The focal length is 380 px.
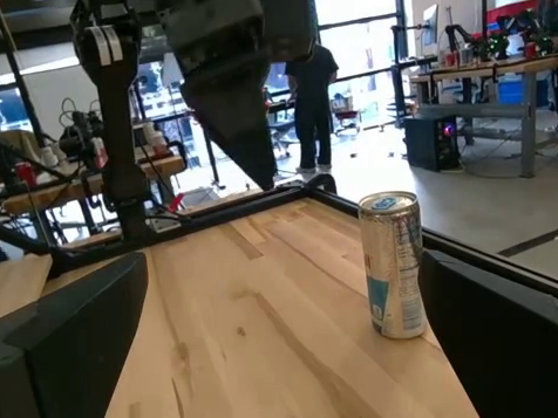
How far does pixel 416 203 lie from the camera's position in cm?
34.6

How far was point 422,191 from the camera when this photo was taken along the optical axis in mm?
3092

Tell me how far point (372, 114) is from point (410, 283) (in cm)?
460.8

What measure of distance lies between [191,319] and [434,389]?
11.06 inches

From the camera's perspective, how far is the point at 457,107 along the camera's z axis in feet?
10.67

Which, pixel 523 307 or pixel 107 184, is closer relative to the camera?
pixel 523 307

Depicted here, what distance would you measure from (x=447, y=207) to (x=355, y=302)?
2.53 meters

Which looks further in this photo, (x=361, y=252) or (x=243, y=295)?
(x=361, y=252)

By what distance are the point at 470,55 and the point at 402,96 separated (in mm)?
1079

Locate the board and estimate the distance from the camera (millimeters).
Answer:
[284, 268], 551 millimeters

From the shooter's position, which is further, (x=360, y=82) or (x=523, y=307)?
(x=360, y=82)

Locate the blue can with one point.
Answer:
(394,267)

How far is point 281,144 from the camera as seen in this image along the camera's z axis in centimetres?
410.1

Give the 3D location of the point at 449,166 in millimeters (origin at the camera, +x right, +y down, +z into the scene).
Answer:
(1480, -368, 3405)

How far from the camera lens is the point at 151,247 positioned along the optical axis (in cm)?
73.0

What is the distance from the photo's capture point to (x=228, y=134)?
0.798 feet

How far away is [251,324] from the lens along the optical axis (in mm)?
437

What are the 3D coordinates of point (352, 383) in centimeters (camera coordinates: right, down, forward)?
(6.3, 15.1, 33.2)

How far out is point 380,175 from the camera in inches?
144.80
